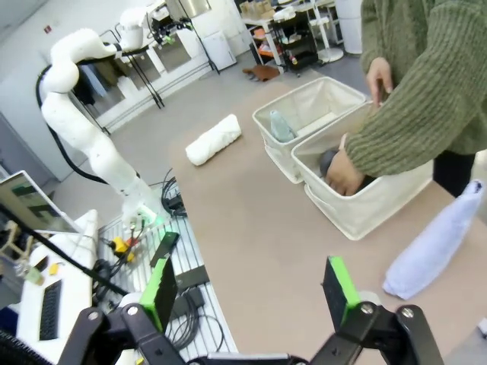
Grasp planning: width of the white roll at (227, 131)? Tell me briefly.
8.5 centimetres wide.
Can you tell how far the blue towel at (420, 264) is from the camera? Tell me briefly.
Maybe 40.3 centimetres.
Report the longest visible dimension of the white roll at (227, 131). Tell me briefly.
21.3 centimetres.
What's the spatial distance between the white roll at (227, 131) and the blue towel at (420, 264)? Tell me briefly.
roughly 73.8 centimetres
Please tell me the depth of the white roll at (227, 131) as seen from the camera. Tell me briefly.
I'd estimate 94.8 centimetres.
